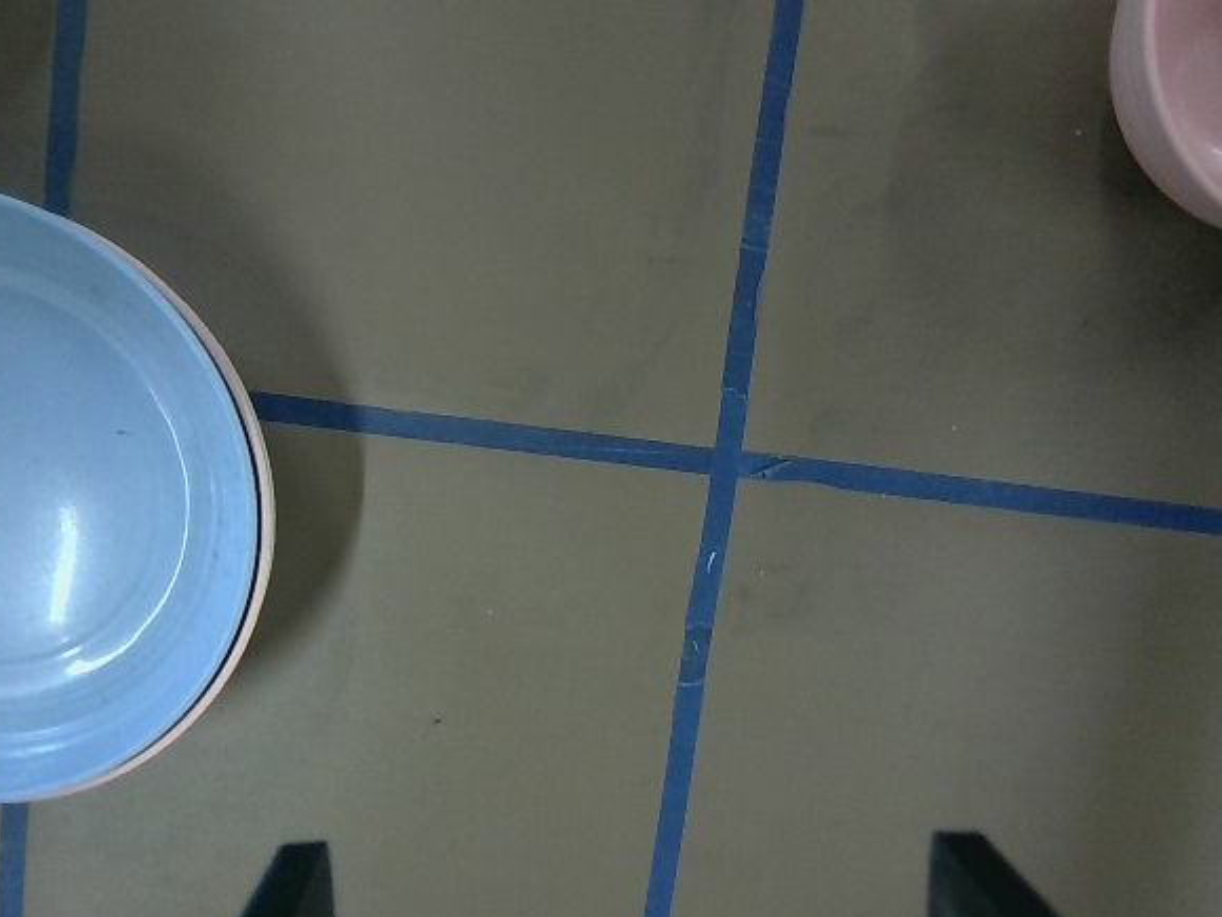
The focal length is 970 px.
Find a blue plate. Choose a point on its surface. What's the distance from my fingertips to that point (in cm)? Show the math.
Where the fingertips would meet: at (626, 865), depth ≈ 16.0 cm
Blue plate: at (68, 496), depth ≈ 34.4 cm
Ahead = object depth − fingertip depth = 34.4 − 16.0 = 18.4 cm
Right of the fingertips ≈ -18.5 cm
Down from the fingertips ≈ -6.1 cm
Total distance = √(ahead² + right² + down²) = √(18.4² + (-18.5)² + (-6.1)²) = 26.8 cm
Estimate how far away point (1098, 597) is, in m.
0.368
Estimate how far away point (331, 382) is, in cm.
34.9
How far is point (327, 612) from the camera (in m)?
0.359
